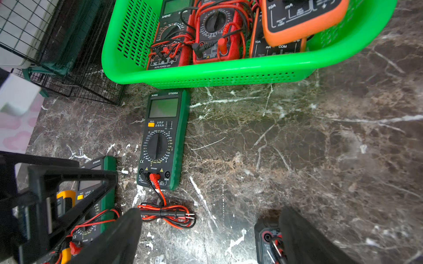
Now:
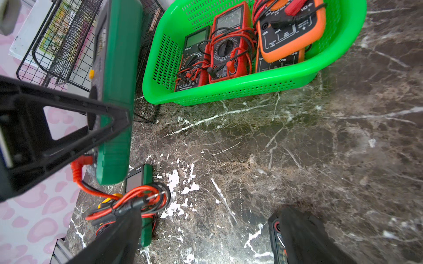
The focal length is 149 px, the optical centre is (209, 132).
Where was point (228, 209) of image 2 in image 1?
[208, 213]
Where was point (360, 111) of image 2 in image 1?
[354, 114]
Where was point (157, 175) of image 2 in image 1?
[122, 170]
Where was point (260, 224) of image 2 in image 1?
[243, 230]
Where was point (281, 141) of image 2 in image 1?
[271, 139]
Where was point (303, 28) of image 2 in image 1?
[322, 6]
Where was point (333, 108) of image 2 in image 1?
[328, 108]
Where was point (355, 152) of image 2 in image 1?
[346, 157]
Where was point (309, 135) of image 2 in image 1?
[301, 135]
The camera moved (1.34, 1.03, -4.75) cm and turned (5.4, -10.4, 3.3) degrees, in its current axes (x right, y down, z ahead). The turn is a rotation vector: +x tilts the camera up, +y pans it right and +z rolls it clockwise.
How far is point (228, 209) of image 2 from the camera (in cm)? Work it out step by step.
Match in image 1: (208, 213)
Lens distortion: small, but non-square pixels can throw off triangulation
Estimated depth ≈ 26.8 cm
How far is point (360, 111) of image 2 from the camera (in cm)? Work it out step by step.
Match in image 1: (354, 114)
Lens distortion: small
Corrected for the turn = (354, 114) rotated by (-5.4, 10.4, -3.3) degrees = (415, 115)
Disparity in x = 415 − 360 = 55 px
Pixels from centre = 415 − 209 = 206 px
Depth = (focal length × move right − pixels from centre × move ahead) / disparity = (149 × 1.34 − 206 × (-4.75)) / 55 = (199.66 − (-978.5)) / 55 = 1178.16 / 55 = 21.4 cm
